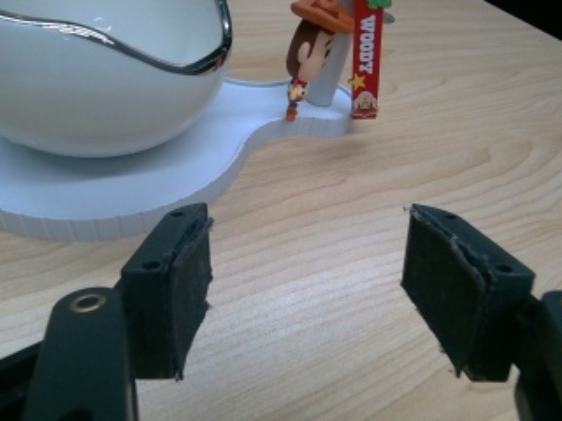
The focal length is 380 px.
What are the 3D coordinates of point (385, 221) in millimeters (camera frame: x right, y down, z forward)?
(60, 7, 223)

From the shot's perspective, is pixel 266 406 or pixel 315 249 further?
pixel 315 249

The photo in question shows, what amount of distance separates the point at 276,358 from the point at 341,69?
0.622ft

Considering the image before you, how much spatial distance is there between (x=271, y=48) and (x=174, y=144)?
0.610ft

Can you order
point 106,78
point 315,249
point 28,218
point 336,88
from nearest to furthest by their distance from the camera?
point 106,78 → point 28,218 → point 315,249 → point 336,88

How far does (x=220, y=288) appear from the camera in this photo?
0.174m

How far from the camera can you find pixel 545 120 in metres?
0.349

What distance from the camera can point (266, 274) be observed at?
0.184m

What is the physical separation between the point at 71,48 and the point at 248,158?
0.404 ft

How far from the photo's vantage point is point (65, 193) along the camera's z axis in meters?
0.178

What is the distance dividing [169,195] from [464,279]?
14.6 centimetres

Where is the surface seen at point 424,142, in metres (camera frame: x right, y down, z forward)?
(0.107, -0.051, 0.288)

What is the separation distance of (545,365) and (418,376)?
11.0cm

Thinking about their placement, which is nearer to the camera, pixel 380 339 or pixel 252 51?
pixel 380 339

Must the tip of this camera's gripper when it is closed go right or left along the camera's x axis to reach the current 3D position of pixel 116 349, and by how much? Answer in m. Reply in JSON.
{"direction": "left", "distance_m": 0.031}

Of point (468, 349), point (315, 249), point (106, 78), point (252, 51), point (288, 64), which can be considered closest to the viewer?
point (468, 349)

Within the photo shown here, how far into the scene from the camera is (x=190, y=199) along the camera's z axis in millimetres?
193

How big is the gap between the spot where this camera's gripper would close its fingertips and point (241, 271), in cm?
7.7

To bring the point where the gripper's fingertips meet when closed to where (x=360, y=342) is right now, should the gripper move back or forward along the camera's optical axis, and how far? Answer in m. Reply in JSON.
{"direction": "forward", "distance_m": 0.055}

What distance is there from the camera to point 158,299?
6.9cm

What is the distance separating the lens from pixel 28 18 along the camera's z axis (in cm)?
12.5

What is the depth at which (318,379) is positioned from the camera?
15.5 cm

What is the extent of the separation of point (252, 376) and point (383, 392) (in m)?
0.054

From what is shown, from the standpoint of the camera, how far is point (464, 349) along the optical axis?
76mm

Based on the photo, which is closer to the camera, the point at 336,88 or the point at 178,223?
the point at 178,223

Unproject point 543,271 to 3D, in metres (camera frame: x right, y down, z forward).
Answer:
(0.149, 0.034, 0.218)

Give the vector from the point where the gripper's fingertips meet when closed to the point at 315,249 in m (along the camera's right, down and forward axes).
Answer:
(0.011, 0.013, 0.086)
